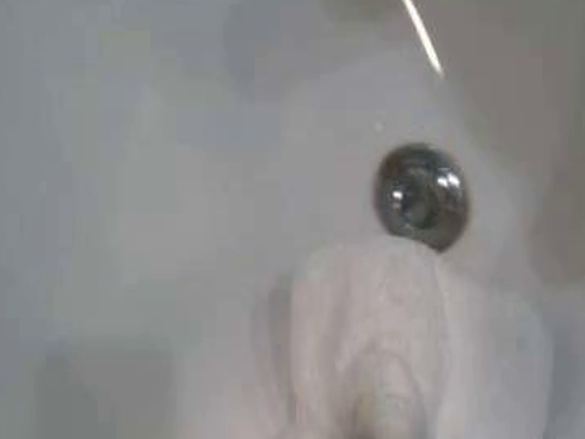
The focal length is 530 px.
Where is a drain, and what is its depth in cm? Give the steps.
Position in the image: (419, 185)
Edges: (376, 177), (467, 210)
Size in the image = √((467 − 376)² + (210 − 177)²) = 97 px
True size ≈ 6.0 cm
Depth = focal length × true size ÷ size in the image = 530 × 6.0 ÷ 97 = 32.8 cm
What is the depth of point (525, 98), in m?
0.324
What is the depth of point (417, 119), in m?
0.346
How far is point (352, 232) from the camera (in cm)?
33.7
